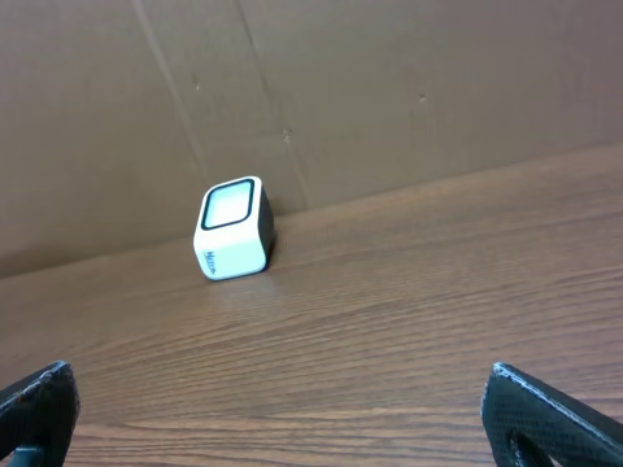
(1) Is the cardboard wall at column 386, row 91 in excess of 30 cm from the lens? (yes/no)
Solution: yes
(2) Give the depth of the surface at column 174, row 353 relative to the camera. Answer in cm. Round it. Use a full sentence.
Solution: In this image, the depth of the surface at column 174, row 353 is roughly 43 cm.
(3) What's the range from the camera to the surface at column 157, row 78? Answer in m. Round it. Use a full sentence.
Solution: The surface at column 157, row 78 is at a depth of 0.60 m.
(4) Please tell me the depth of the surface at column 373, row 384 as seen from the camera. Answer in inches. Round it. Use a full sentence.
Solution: Seen from the camera, the surface at column 373, row 384 lies at a depth of 13 in.
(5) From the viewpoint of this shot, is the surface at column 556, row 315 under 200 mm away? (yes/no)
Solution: no
